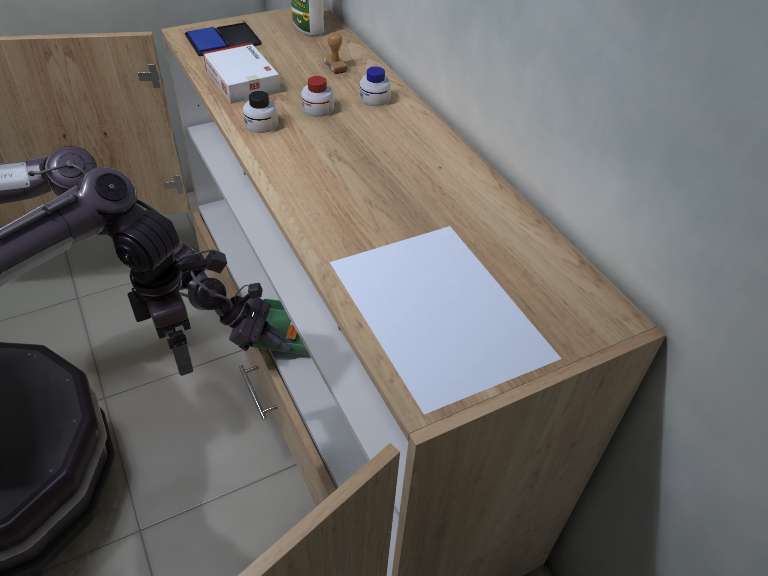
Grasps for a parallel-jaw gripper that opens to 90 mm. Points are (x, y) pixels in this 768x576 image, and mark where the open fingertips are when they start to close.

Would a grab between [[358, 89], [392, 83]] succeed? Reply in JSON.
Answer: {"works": true}

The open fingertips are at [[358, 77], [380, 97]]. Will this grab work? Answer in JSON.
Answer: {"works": true}

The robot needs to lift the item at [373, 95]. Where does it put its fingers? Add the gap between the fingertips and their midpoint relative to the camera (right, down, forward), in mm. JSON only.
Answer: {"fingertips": [[356, 85], [394, 88]], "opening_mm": 75, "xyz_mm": [-17, -397, 1307]}

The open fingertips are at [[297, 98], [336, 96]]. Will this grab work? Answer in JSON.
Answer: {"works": true}

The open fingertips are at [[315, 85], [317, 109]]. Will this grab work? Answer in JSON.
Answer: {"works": true}

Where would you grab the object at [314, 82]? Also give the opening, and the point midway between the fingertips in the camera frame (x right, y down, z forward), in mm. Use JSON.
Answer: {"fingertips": [[294, 97], [339, 96]], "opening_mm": 86, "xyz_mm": [-128, -367, 1271]}

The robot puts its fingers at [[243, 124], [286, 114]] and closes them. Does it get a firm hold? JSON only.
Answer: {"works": false, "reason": "slips"}

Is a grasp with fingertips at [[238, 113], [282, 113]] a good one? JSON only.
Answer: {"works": true}

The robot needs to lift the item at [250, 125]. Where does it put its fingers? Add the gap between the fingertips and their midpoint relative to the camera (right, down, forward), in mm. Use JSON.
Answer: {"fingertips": [[238, 110], [282, 115]], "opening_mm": 84, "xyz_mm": [-229, -324, 1224]}

